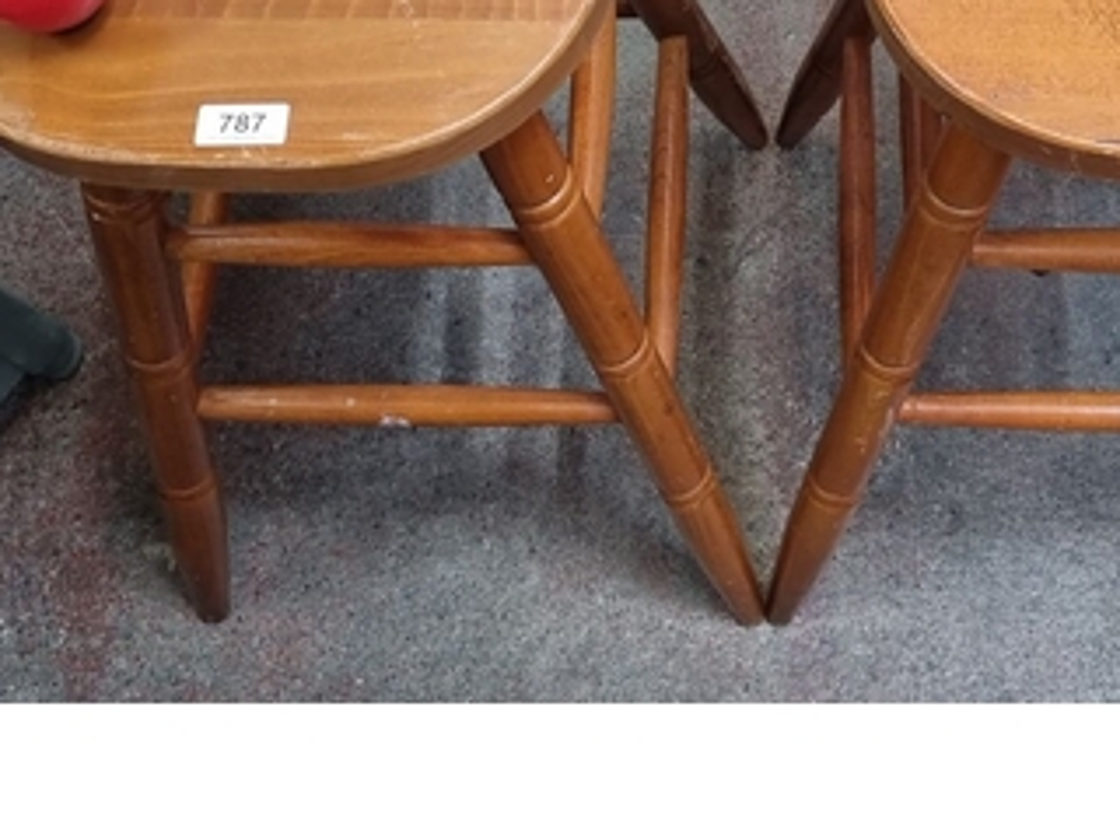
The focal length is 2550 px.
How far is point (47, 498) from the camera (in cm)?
176.6
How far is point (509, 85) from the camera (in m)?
1.186
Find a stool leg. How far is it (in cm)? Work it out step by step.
Position in the image: (621, 351)
Edges: (512, 134), (757, 624)
Span in the image = sqrt((757 - 512)**2 + (624 - 134)**2) = 548 px
True span ~ 29.9 cm
Depth = focal length * true span / span in the image = 2550 * 29.9 / 548 = 139.1 cm
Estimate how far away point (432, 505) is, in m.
1.758
